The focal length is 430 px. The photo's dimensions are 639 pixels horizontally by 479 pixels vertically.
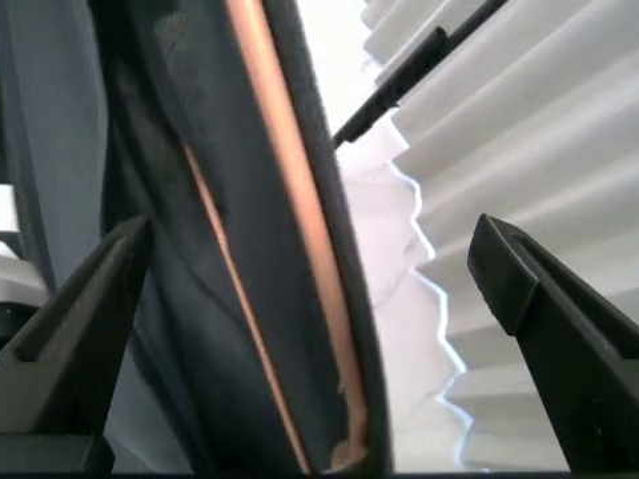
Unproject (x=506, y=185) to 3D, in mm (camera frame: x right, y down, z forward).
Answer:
(530, -154, 1286)

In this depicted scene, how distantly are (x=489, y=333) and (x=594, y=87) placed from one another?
689 millimetres

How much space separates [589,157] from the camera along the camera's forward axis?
109.9 centimetres

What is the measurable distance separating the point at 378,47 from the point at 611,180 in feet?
3.322

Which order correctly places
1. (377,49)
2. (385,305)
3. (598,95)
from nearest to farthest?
(598,95), (385,305), (377,49)

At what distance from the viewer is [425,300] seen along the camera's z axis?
4.748ft

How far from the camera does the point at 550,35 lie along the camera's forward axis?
117.8 cm

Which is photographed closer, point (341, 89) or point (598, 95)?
point (598, 95)

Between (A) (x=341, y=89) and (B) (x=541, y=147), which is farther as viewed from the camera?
(A) (x=341, y=89)

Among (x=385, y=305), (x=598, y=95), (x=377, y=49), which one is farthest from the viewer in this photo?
(x=377, y=49)

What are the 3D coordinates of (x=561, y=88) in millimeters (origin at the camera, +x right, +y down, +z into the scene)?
(623, -392, 1175)

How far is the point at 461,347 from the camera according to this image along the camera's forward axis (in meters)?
1.381

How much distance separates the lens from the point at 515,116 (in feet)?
4.207

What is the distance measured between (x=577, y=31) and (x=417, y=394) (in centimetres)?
105.6

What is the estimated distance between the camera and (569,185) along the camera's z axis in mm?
1141

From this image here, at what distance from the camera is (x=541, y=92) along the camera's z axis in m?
1.218

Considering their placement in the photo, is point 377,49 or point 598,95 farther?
point 377,49

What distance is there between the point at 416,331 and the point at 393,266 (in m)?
0.217

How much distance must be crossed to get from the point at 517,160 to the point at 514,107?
0.157 metres

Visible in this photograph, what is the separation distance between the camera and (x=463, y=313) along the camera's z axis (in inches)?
54.74

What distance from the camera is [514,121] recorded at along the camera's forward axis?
4.226 feet

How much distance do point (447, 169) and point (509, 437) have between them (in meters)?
0.823

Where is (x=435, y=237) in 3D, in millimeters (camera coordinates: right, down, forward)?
(386, -6, 1494)
